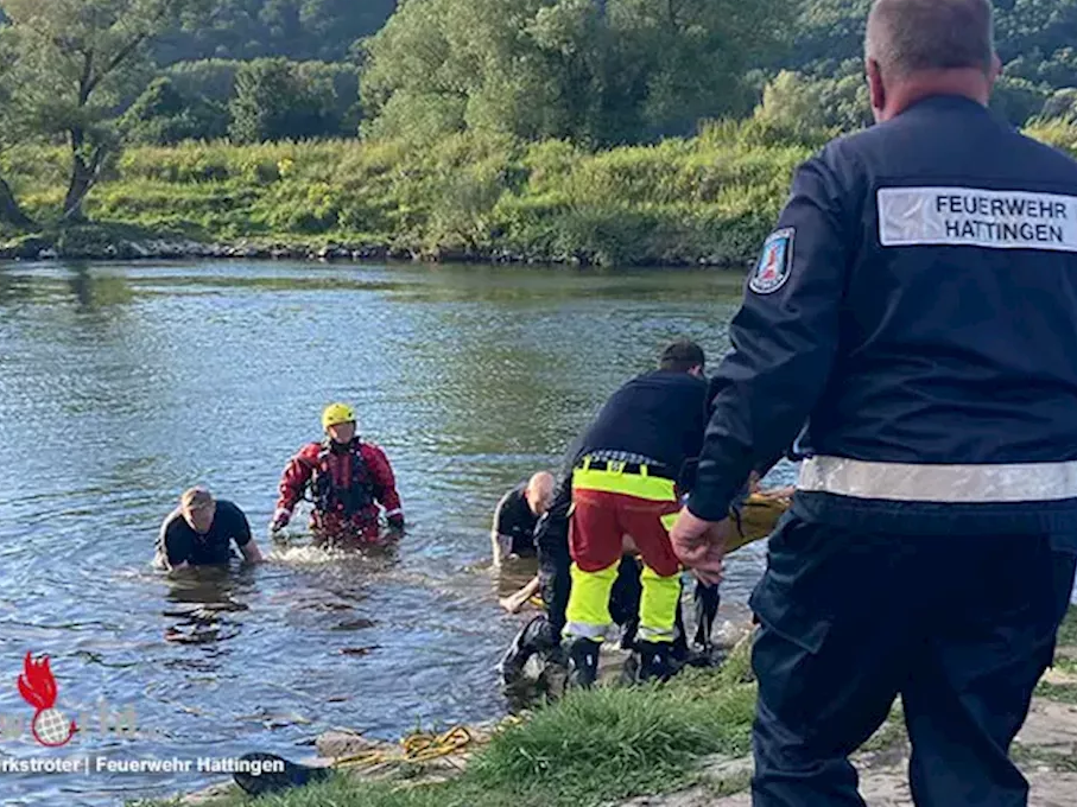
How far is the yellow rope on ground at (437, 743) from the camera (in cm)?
597.3
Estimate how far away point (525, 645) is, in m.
7.531
